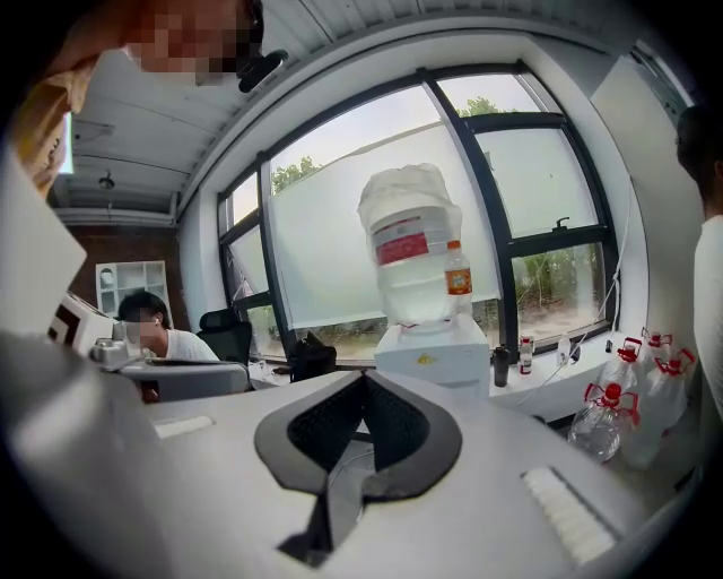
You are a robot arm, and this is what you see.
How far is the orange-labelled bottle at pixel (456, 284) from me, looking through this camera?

About 352 mm from the camera.

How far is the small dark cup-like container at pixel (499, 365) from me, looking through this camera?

About 663 mm from the camera.

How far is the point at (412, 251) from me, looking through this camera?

About 409 mm from the camera.

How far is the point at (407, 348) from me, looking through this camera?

About 406 mm from the camera.

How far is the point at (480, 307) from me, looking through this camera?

About 925 mm from the camera.

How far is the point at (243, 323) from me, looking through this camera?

About 1089 mm from the camera.

